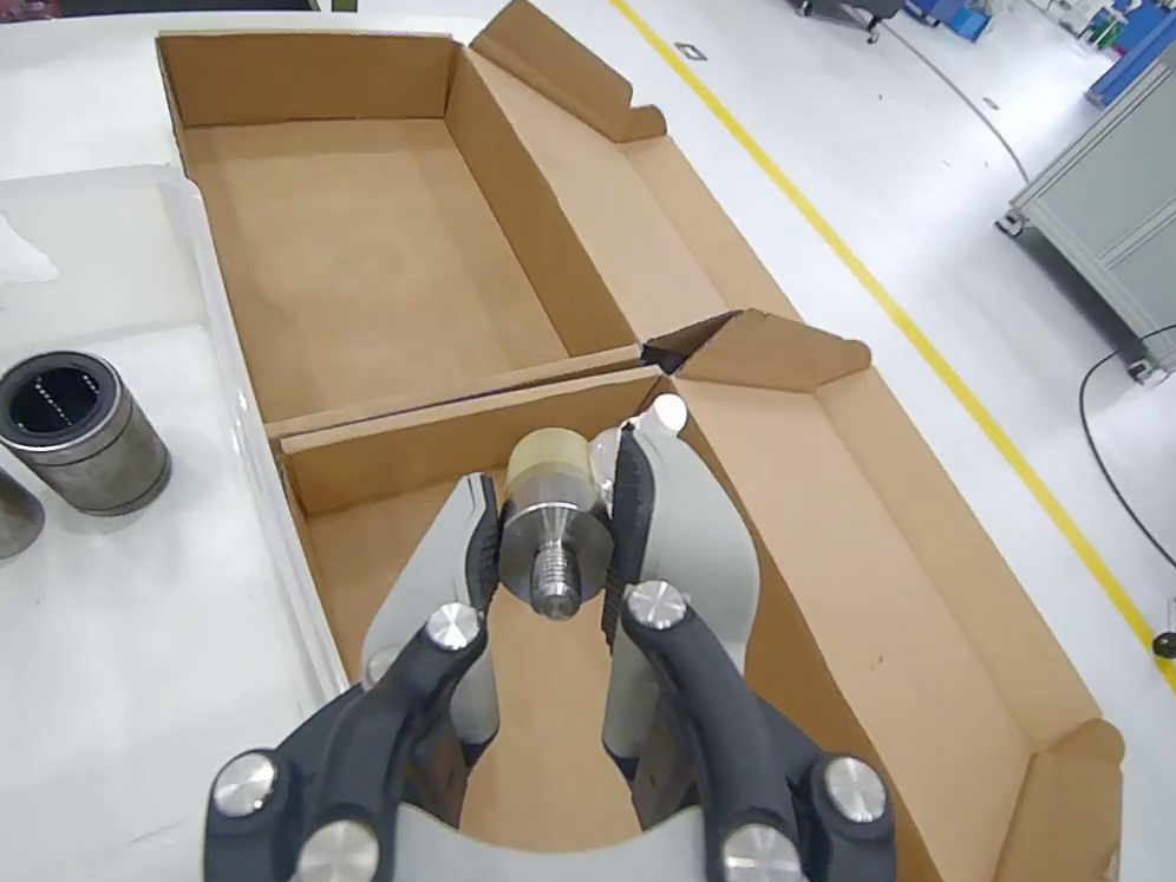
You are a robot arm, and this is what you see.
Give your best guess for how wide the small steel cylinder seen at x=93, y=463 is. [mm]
52 millimetres
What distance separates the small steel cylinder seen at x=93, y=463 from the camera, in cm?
24.0 centimetres
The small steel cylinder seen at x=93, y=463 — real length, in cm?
8.2 centimetres
